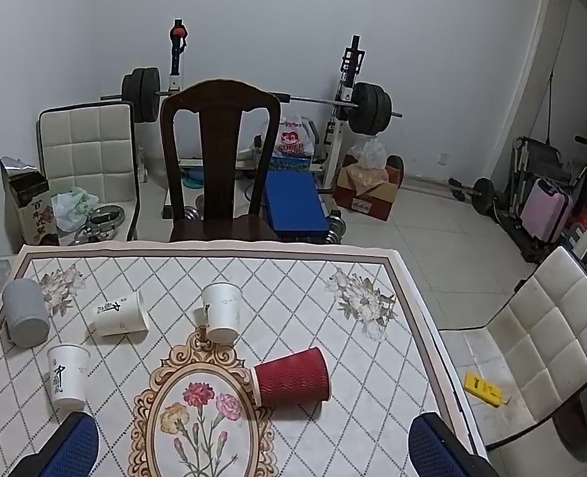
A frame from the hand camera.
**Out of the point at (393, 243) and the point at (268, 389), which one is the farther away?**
the point at (393, 243)

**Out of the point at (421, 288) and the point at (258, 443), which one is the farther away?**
the point at (421, 288)

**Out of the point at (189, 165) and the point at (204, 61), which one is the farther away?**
the point at (189, 165)

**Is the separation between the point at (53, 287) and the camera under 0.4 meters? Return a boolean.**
false

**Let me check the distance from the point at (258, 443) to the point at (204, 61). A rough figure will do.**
2.2 meters

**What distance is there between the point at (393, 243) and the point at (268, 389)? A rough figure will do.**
1.9 meters

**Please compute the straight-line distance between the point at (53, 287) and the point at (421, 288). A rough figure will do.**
1.8 meters

